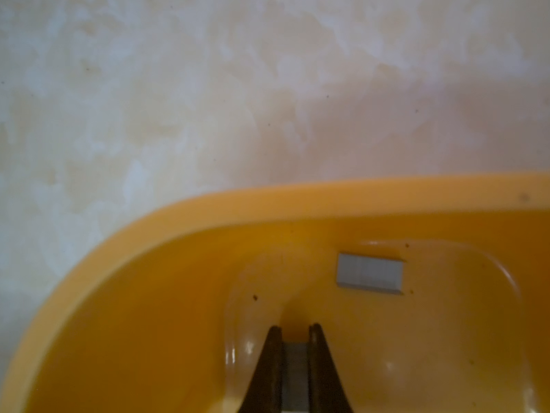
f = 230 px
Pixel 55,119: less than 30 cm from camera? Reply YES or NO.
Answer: YES
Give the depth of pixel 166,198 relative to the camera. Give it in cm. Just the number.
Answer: 11.5
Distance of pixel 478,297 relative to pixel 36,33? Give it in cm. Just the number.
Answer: 23.8
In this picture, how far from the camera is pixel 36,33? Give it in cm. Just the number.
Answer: 12.6
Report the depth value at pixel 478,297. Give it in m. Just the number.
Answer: 0.090
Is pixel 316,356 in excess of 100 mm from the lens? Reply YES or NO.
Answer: NO
